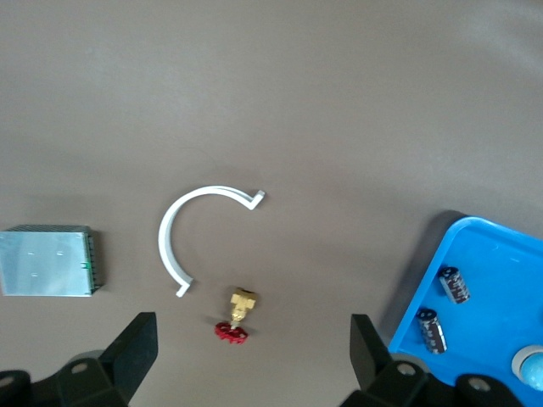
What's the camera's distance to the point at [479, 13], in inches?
The camera is 16.7 in from the point at [479, 13].
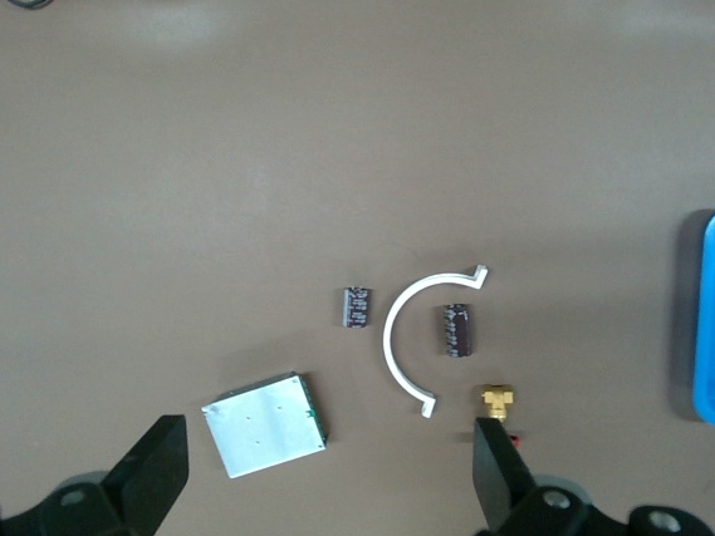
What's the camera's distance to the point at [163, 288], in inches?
The camera is 25.1 in from the point at [163, 288].
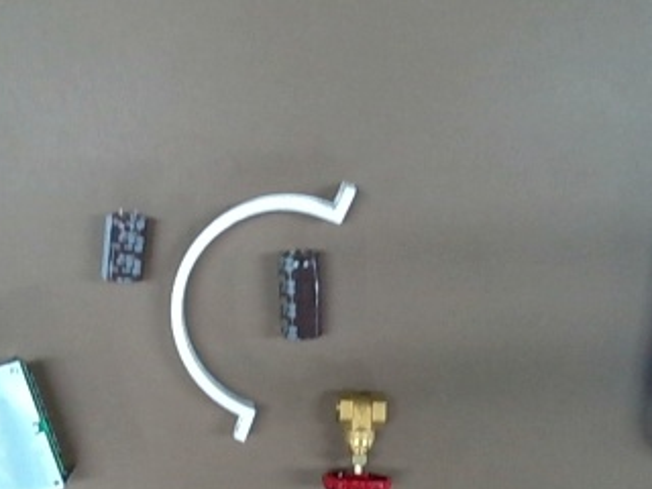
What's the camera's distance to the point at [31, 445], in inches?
The camera is 21.0 in from the point at [31, 445].
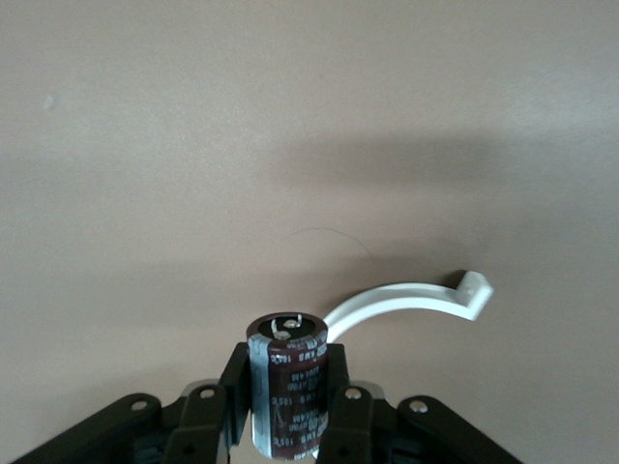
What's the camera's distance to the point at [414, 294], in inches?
The camera is 9.8 in from the point at [414, 294].
